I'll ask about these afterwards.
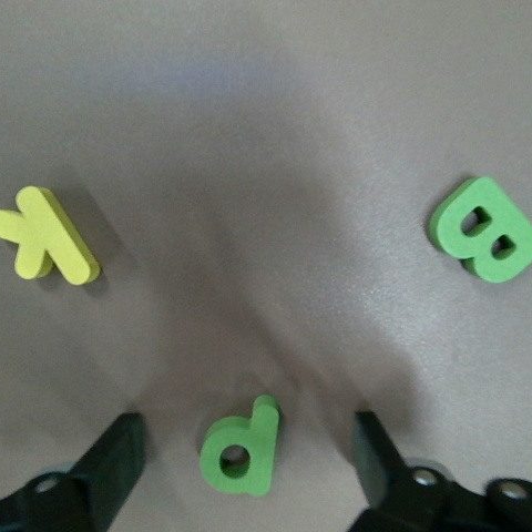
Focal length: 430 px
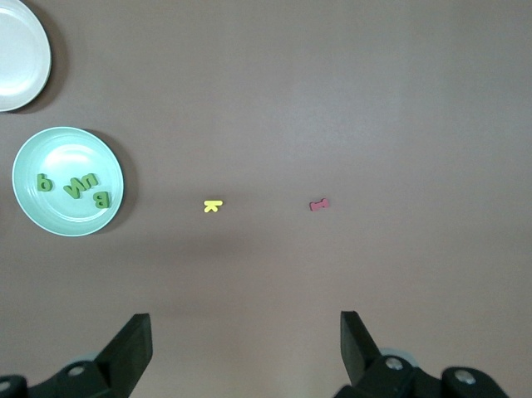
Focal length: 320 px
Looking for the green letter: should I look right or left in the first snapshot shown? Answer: right
